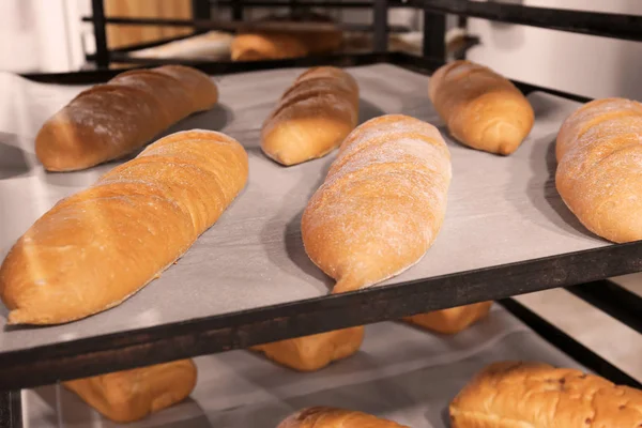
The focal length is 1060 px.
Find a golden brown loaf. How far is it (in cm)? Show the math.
Position in the image: (121, 115)
Edge pixels: (35, 153), (209, 78)
Size in pixels = √((209 − 35)² + (153 − 78)²) = 189 px
True size ≈ 23.0 cm
Depth = focal length × true size ÷ size in pixels = 1060 × 23.0 ÷ 189 = 129.0 cm
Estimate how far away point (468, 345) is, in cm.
138.0
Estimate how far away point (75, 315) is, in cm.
92.1
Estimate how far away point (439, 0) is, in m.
1.640
